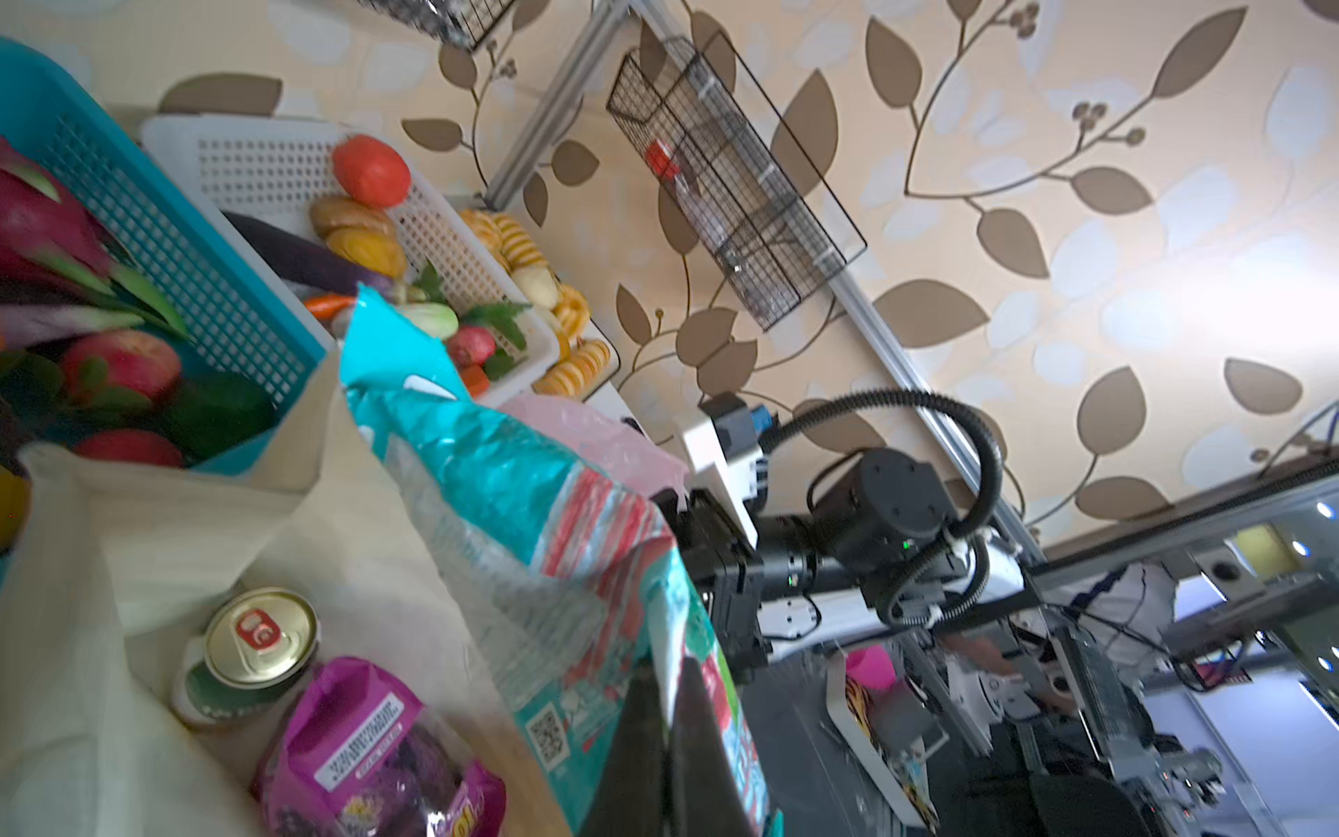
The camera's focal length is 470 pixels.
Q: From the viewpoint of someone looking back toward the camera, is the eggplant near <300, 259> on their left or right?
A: right
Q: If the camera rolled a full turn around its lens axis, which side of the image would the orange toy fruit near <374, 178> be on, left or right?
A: left
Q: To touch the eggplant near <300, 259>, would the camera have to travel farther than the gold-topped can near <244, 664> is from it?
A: yes
